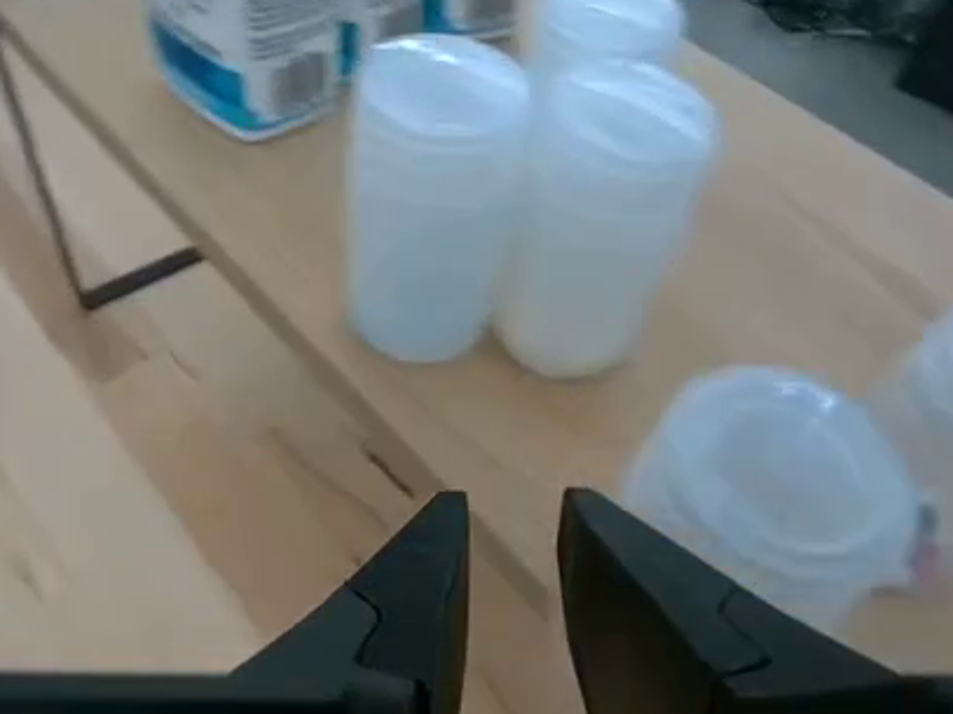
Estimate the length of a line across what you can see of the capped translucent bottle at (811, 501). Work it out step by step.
Physical size ≈ 4.6 cm
Edges: (668, 408), (911, 566)
Size in the image = √((911 - 668)² + (566 - 408)²) = 290 px
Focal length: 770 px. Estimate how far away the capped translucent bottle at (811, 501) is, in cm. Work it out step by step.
Distance = focal length × physical size / size in the image = 770 × 4.6 / 290 = 12.2 cm
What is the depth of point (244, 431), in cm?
33.6
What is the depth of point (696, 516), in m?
0.12
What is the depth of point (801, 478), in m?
0.13
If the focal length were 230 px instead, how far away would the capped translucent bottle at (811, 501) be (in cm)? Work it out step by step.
Distance = focal length × physical size / size in the image = 230 × 4.6 / 290 = 3.6 cm
